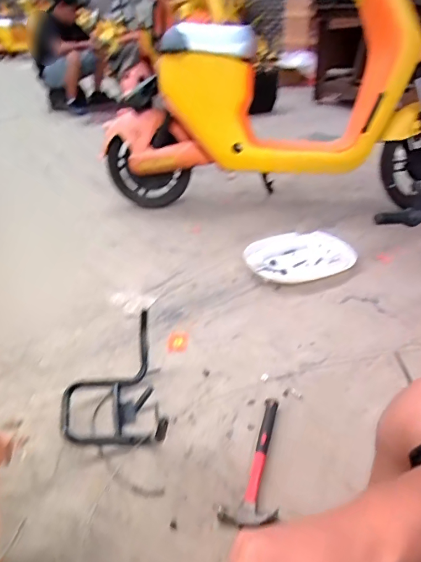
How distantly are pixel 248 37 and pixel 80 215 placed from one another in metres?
0.951

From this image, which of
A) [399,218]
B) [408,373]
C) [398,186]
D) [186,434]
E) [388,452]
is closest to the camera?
[388,452]

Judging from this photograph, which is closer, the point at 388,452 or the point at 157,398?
the point at 388,452

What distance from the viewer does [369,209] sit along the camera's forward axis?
1723 mm

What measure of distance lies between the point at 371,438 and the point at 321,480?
13.3 cm

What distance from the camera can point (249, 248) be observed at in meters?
1.426

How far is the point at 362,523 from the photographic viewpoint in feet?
0.788

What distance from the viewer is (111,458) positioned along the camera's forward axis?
82.4cm

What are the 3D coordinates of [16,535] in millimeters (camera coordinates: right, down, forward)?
(-329, 432, 713)

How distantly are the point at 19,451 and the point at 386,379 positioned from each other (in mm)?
805

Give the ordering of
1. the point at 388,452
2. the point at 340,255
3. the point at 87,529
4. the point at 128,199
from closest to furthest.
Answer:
1. the point at 388,452
2. the point at 87,529
3. the point at 340,255
4. the point at 128,199

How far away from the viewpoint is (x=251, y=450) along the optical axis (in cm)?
84.3

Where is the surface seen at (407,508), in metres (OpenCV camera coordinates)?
(0.118, 0.136, 0.250)

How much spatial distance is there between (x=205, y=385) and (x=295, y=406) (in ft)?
0.691

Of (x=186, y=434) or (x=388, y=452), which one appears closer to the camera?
(x=388, y=452)

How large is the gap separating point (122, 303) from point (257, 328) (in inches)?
16.36

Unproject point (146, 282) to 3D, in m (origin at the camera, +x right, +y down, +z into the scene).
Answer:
(-0.206, 0.004, 1.355)

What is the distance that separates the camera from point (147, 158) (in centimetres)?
170.7

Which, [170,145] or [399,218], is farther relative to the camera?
[170,145]

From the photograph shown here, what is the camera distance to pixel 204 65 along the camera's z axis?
4.975 feet

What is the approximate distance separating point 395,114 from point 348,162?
0.836ft

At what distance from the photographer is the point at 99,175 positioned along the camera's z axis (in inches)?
79.26

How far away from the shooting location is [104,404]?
93.7 centimetres
